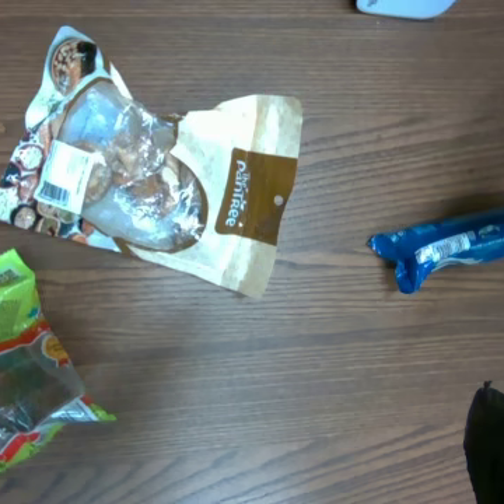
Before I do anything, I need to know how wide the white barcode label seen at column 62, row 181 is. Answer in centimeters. 3.6 cm
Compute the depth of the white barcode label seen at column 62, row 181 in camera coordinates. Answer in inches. 13.4 in
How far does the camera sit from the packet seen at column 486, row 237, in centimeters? 37.9 cm
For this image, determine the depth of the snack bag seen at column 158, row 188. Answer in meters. 0.355 m
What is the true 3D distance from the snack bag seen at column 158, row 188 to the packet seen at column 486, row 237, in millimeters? 274 mm
